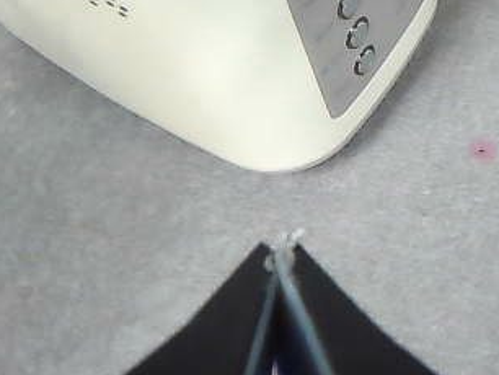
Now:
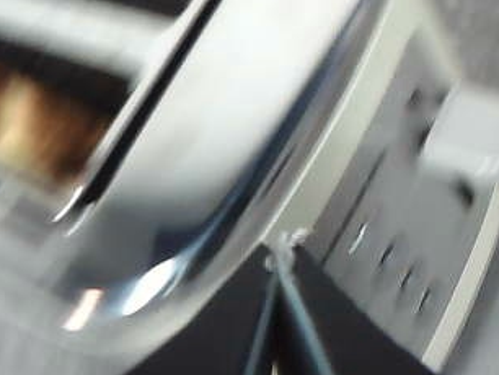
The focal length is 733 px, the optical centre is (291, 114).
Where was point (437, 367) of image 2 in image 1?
[356, 128]
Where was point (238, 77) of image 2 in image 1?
out of view
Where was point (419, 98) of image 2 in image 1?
out of view
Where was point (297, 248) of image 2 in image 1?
on the gripper
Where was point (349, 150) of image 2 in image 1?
out of view
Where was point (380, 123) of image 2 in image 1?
out of view
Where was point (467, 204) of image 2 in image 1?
out of view
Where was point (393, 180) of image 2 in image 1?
out of view
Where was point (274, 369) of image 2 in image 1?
on the gripper
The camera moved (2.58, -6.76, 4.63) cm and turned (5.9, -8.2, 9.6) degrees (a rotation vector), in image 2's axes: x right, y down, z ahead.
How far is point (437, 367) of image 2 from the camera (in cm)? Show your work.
Match in image 1: (356, 128)
Lens distortion: small
Without the rotation = (356, 128) rotated by (-5.9, 8.2, -9.6) degrees = (472, 185)
Shift in y = 185 - 367 = -182 px
Pixels from centre = 185 - 114 = 71 px
Depth = (focal length · move down - pixels from centre · move ahead) / shift = (733 · (-6.76) - 71 · 4.63) / (-182) = (-4955.08 - 328.73) / (-182) = -5283.81 / (-182) = 29.0 cm
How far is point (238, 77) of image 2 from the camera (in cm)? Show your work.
Match in image 1: out of view, so can't triangulate
Depth ≈ 19.8 cm
